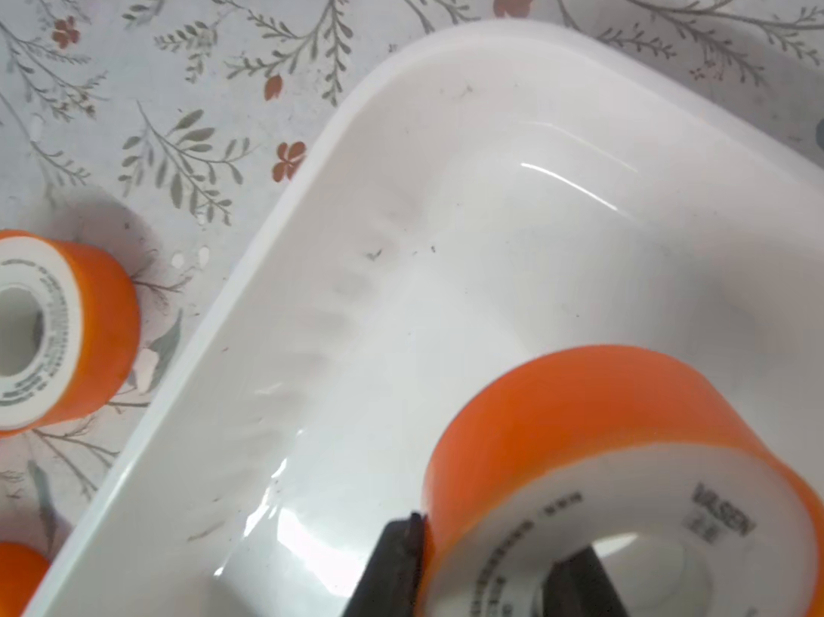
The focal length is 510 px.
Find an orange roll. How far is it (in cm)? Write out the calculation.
Pixel: (32, 317)
Opposite edges: (9, 231), (56, 422)
Span in pixels = √((56 − 9)² + (422 − 231)²) = 197 px
Real span ≈ 7.2 cm
Depth = focal length × real span / span in pixels = 510 × 7.2 / 197 = 18.6 cm
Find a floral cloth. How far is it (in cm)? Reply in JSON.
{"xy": [78, 21], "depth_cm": 23.1}
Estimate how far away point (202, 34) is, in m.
0.220
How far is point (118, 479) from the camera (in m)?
0.129
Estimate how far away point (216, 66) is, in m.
0.217
